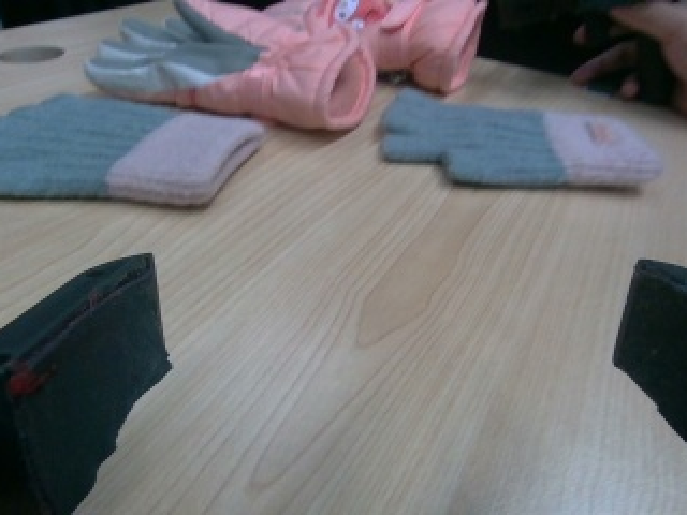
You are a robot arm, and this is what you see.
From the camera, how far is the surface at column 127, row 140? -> 25.0cm
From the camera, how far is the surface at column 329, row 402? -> 14.6cm
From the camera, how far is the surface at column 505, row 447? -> 13.7cm
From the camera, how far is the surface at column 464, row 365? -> 16.0cm
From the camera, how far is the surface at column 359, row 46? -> 28.2cm
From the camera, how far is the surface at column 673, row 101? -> 36.3cm
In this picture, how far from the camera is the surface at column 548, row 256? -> 21.1cm
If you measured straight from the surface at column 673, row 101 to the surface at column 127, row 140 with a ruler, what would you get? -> 39.7cm
